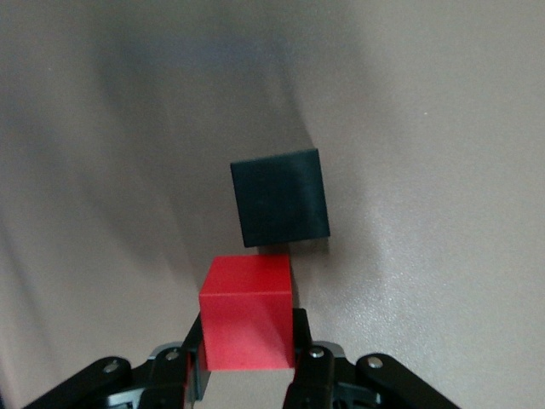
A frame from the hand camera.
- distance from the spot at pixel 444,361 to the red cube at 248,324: 10.8 cm
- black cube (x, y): 280,196
